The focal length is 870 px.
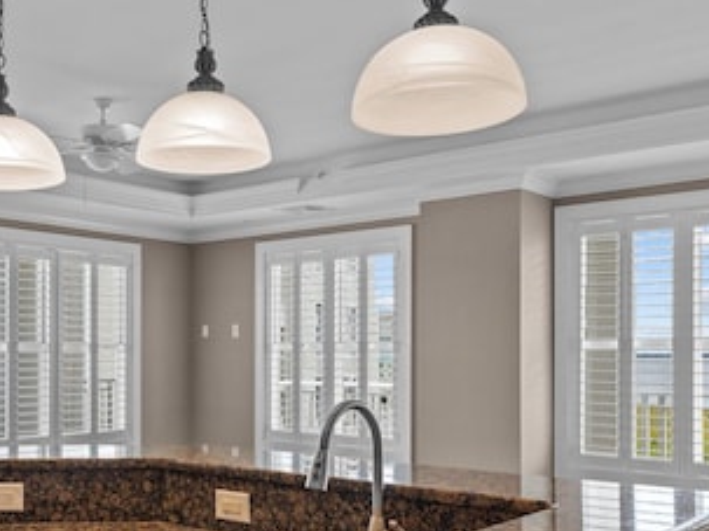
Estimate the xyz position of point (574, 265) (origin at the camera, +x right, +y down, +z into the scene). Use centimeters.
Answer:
(144, 2, 622)

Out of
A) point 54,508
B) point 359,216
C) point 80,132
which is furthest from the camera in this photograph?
point 359,216

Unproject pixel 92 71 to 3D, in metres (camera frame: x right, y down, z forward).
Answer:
(-1.31, -0.97, 4.30)

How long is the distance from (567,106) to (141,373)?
13.3ft

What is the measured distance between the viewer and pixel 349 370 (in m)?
6.93

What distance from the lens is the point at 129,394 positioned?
7241 millimetres

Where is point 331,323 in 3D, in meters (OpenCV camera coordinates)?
(-0.20, 0.47, 7.07)

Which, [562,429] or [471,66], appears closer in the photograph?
[471,66]

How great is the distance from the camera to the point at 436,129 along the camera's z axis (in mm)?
2250

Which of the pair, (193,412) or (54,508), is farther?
(193,412)

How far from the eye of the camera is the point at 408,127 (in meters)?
2.20

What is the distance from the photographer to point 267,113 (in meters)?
5.28

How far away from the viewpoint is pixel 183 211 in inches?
279

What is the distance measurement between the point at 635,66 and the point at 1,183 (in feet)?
10.9

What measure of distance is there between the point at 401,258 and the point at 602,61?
2454 millimetres

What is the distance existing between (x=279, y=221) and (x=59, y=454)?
4.81m

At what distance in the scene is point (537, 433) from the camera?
598 centimetres

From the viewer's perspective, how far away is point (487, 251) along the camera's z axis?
6074 mm

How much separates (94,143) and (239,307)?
3257 millimetres

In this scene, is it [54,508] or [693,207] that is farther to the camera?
[693,207]

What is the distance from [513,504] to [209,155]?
120 cm

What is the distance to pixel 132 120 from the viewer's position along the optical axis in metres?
5.17

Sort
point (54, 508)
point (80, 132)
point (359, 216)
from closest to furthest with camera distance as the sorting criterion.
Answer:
point (54, 508), point (80, 132), point (359, 216)
